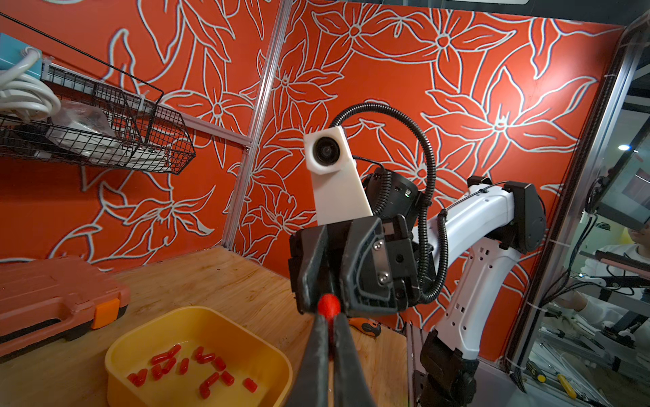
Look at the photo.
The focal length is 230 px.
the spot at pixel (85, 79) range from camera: 41.4cm
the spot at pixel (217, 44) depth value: 66.9cm
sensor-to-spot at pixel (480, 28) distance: 69.6cm
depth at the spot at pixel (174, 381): 35.5cm
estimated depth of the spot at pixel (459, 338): 39.8cm
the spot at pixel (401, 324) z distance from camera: 75.3cm
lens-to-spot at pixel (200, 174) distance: 75.3cm
